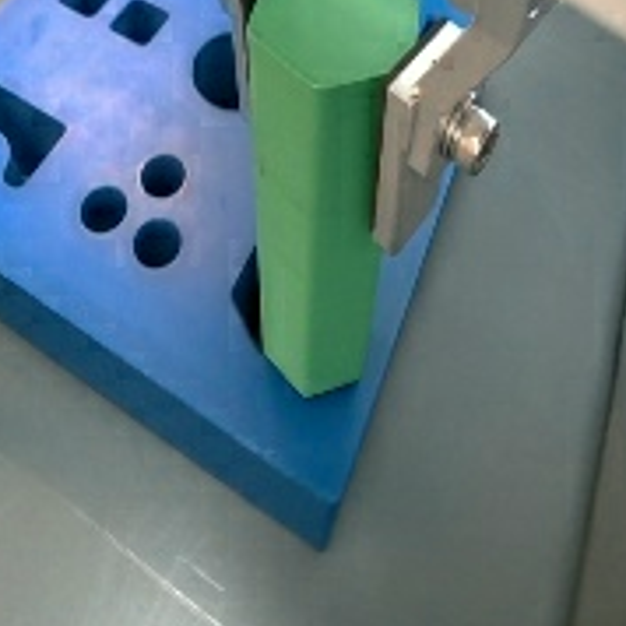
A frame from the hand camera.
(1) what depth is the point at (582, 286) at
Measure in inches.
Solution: 11.1 inches
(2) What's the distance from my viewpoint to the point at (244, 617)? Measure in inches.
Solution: 8.4 inches
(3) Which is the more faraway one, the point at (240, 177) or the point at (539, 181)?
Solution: The point at (539, 181)
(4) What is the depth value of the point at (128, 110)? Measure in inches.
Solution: 9.5 inches
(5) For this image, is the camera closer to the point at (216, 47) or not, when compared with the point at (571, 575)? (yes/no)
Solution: No
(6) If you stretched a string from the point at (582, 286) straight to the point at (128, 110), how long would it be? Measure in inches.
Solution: 9.1 inches
